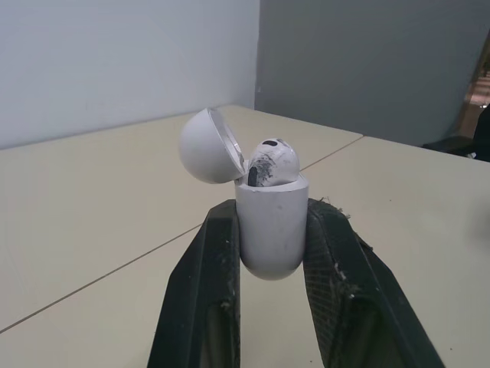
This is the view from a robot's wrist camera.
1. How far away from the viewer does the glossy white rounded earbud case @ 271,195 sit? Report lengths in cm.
7.3
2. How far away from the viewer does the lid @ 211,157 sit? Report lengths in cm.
7.6
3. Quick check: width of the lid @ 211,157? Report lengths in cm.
1.5
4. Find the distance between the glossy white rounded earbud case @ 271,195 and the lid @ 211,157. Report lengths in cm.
1.8
